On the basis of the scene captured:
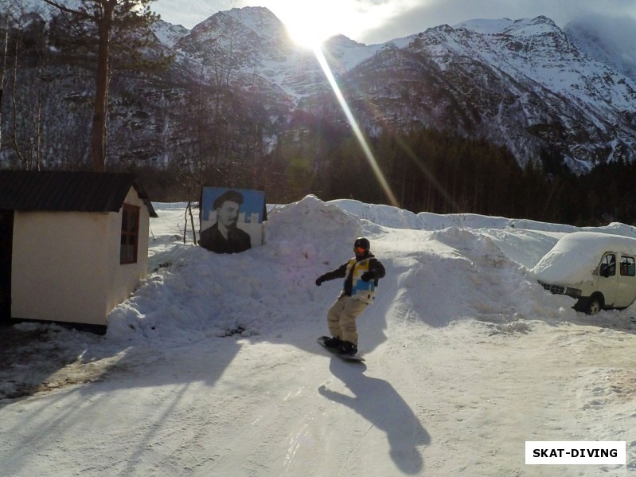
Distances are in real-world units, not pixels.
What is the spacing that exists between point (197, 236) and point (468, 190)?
141 ft

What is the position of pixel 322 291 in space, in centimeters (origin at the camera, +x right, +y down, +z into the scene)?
(11, 125, 1114)

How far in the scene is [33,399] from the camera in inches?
200

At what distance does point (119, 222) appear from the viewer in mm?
8745

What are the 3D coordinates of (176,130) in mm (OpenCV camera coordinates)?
(-6433, -4917, 21239)

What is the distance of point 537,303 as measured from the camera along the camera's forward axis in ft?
35.3

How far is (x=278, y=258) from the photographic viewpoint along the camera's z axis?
12.4 meters

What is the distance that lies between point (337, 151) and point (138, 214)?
47.8 meters

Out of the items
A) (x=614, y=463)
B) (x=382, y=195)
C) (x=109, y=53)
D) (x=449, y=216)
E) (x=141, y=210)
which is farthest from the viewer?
(x=382, y=195)

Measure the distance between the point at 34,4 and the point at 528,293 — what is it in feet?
71.6

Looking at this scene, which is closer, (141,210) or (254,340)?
(254,340)

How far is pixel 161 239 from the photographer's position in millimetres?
14629

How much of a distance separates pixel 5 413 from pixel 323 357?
13.3 ft

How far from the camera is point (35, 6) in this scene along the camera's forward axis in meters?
18.9

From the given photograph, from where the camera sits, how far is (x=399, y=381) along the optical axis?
6.09 meters

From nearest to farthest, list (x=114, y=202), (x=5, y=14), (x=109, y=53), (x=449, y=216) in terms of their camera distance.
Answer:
(x=114, y=202), (x=109, y=53), (x=5, y=14), (x=449, y=216)

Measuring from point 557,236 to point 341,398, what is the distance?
18.7 m

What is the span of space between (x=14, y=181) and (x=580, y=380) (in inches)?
384

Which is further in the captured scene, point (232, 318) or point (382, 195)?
point (382, 195)

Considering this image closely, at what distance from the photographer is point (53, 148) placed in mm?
26153

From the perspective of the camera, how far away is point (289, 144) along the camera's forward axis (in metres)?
60.2

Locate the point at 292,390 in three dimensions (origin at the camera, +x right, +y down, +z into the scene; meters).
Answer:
(-0.31, 1.84, 5.66)

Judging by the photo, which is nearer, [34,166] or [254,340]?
[254,340]
